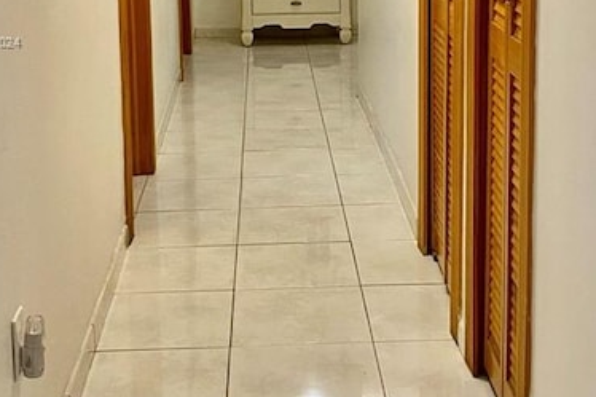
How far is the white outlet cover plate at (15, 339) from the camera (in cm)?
208.0
